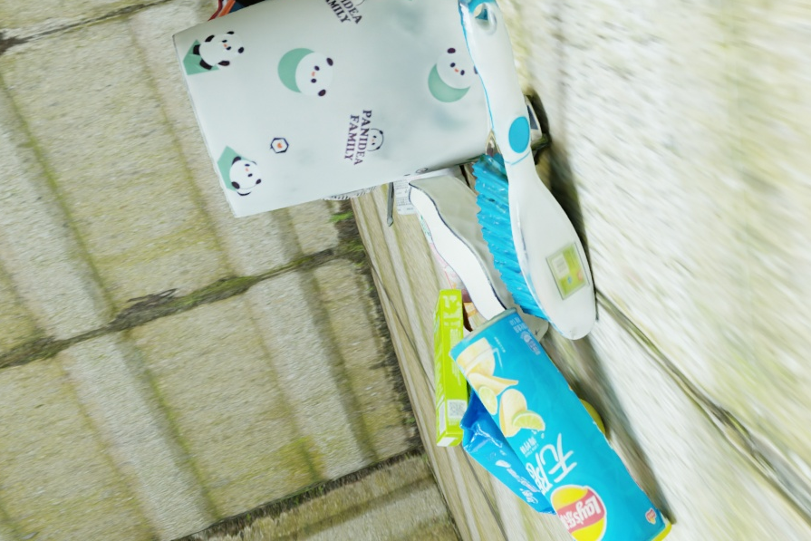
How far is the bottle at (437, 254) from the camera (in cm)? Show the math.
Edges: (445, 169), (465, 302)
Actual size ≈ 15.7 cm
Apparent size = √((465 - 445)² + (302 - 169)²) = 134 px
Focal length ≈ 830 px
Distance = focal length × actual size / apparent size = 830 × 15.7 / 134 = 97.2 cm
